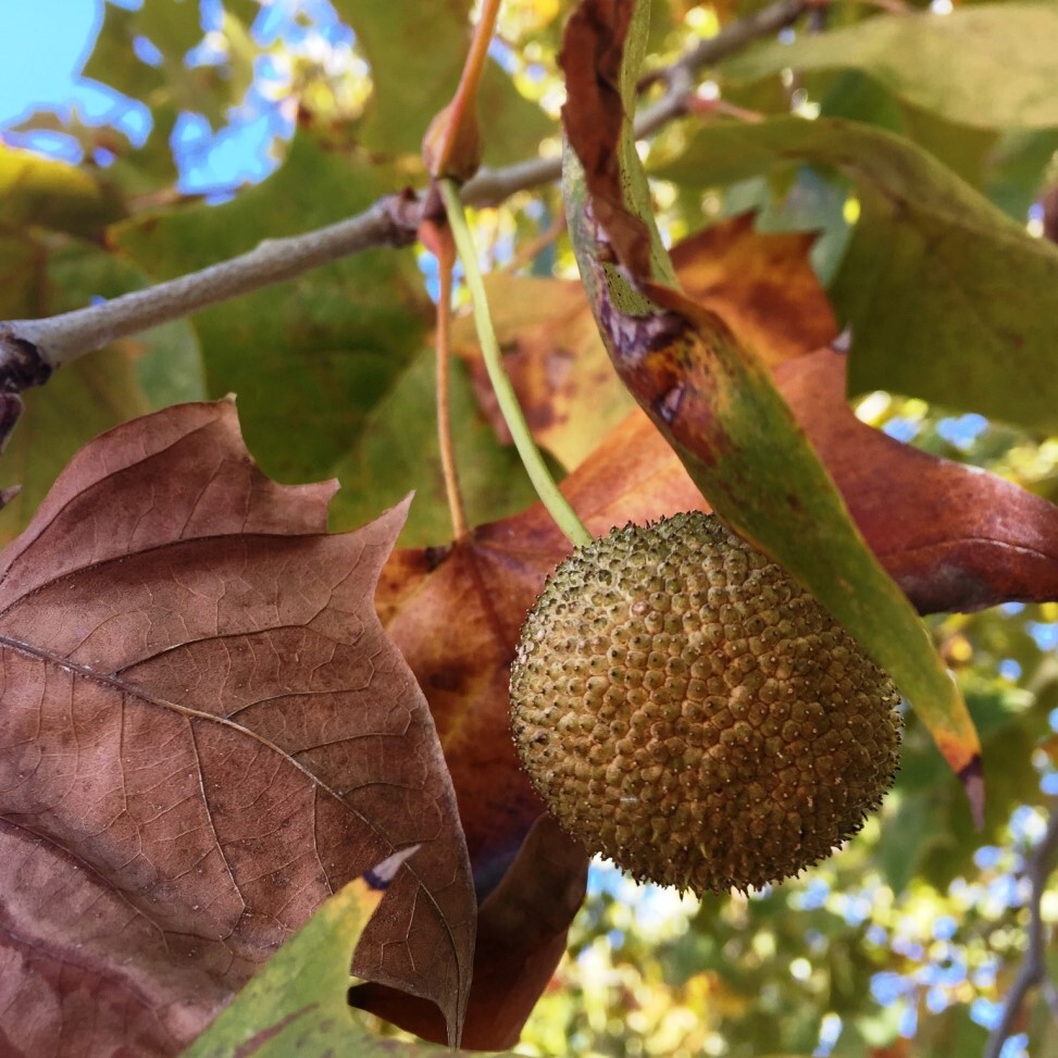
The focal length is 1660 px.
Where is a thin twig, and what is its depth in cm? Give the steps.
Location: (445, 386)
Edge pixels: (440, 234), (456, 538)
Apparent size = √((456 - 440)² + (538 - 234)²) = 304 px
Physical size ≈ 2.9 cm
Distance from the camera = focal length × physical size / apparent size = 1660 × 2.9 / 304 = 15.8 cm
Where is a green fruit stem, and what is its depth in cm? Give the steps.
Location: (502, 378)
Edge pixels: (437, 183), (574, 545)
Apparent size = √((574 - 437)² + (545 - 183)²) = 387 px
Physical size ≈ 3.3 cm
Distance from the camera = focal length × physical size / apparent size = 1660 × 3.3 / 387 = 14.2 cm
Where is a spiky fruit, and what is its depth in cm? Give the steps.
Location: (697, 709)
Edge pixels: (544, 595), (860, 826)
Apparent size = √((860 - 544)² + (826 - 595)²) = 391 px
Physical size ≈ 3.0 cm
Distance from the camera = focal length × physical size / apparent size = 1660 × 3.0 / 391 = 12.7 cm
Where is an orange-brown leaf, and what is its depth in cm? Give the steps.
Location: (580, 353)
Edge pixels: (475, 386), (811, 272)
Apparent size = √((811 - 475)² + (386 - 272)²) = 355 px
Physical size ≈ 4.0 cm
Distance from the camera = focal length × physical size / apparent size = 1660 × 4.0 / 355 = 18.7 cm
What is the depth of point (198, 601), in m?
0.128
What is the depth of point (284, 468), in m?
0.199
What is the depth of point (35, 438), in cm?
18.7
